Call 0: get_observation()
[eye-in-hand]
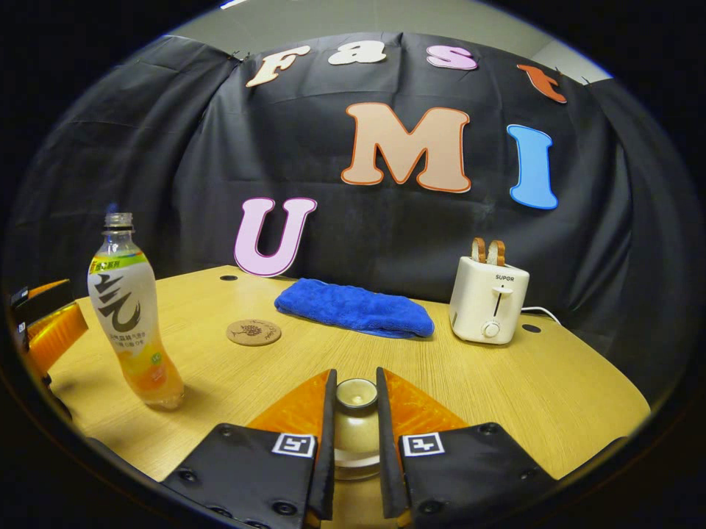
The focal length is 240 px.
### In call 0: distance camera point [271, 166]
about 76.4 cm

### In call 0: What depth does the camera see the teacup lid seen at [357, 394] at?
about 11.4 cm

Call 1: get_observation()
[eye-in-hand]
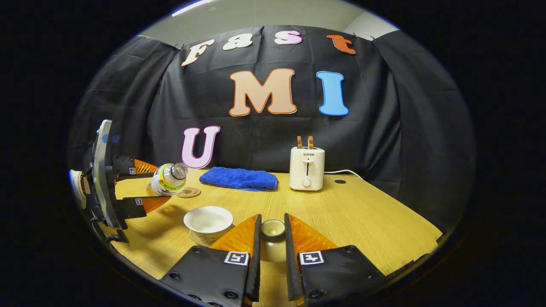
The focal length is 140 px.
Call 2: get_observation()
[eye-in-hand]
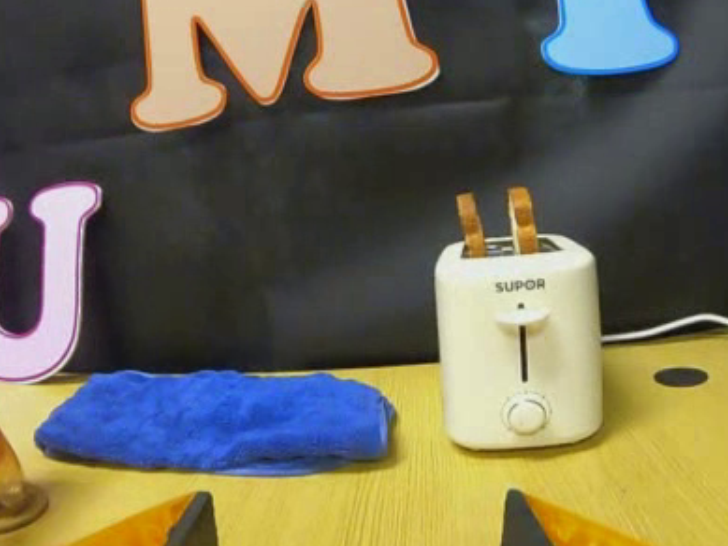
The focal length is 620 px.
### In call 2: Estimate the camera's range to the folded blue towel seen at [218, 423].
about 51.7 cm

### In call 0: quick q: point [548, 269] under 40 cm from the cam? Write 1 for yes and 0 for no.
0

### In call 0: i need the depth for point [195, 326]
about 34.6 cm

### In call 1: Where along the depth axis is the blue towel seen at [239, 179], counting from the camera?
about 54.8 cm

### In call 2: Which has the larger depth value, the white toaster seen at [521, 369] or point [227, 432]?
point [227, 432]

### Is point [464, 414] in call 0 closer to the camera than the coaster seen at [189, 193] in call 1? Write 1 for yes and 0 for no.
1

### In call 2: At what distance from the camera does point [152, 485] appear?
about 44.4 cm

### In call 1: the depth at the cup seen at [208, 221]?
about 19.2 cm

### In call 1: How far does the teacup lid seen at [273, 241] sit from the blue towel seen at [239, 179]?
about 46.6 cm

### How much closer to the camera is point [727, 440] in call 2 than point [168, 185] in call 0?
37.5 cm

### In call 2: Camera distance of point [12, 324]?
about 80.7 cm

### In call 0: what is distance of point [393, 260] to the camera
about 71.0 cm

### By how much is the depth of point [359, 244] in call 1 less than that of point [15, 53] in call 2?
55.3 cm

